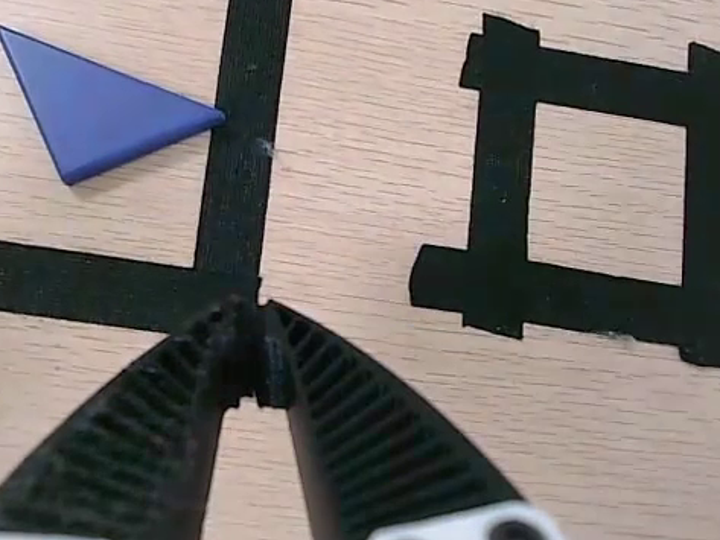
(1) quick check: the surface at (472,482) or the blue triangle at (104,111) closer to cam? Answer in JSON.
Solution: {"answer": "surface at (472,482)"}
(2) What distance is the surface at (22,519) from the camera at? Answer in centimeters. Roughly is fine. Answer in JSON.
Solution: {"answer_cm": 8}
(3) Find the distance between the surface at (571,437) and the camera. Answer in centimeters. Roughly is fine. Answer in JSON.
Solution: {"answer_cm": 21}
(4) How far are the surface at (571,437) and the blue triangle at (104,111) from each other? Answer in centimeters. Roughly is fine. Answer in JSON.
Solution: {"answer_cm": 16}
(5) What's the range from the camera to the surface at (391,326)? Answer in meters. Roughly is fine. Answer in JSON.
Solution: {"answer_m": 0.20}
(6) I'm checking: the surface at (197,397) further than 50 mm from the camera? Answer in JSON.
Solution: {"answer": true}
